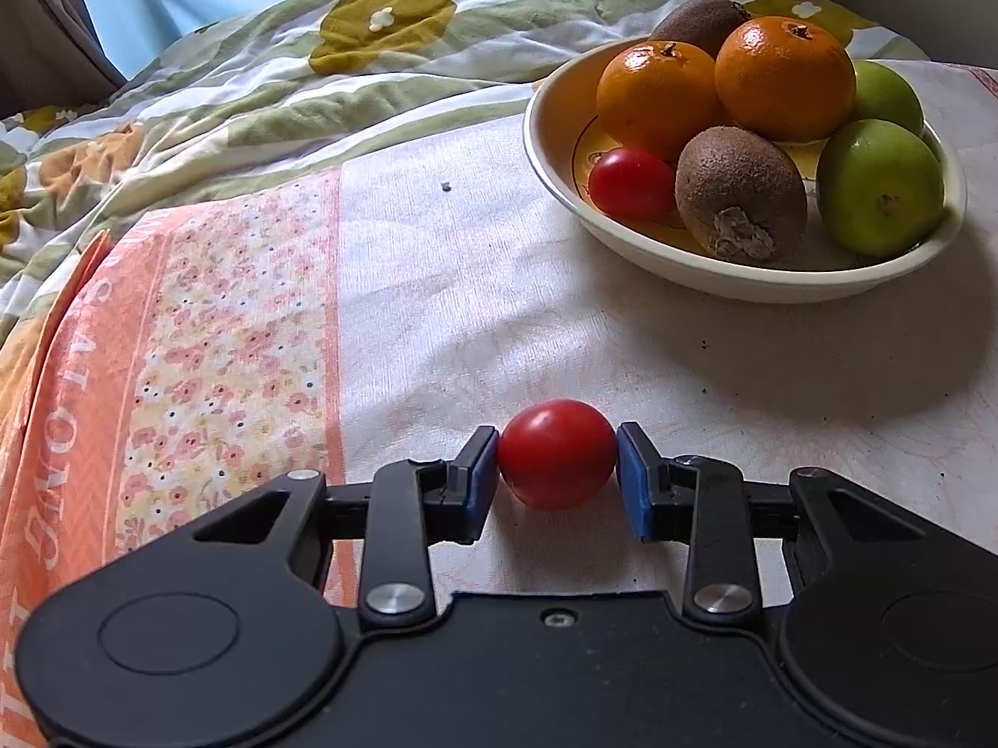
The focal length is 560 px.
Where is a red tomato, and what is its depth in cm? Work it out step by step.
Location: (557, 449)
Opposite edges: (509, 486), (606, 420)
Size in pixels = √((606 − 509)² + (486 − 420)²) = 117 px
Actual size ≈ 3.1 cm
Distance = focal length × actual size / size in pixels = 560 × 3.1 / 117 = 14.8 cm
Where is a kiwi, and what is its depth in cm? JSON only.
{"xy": [739, 191], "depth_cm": 17.8}
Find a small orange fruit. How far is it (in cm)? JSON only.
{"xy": [785, 76], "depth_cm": 18.2}
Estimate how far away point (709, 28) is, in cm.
24.6
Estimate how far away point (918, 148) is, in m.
0.173
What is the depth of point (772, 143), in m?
0.193
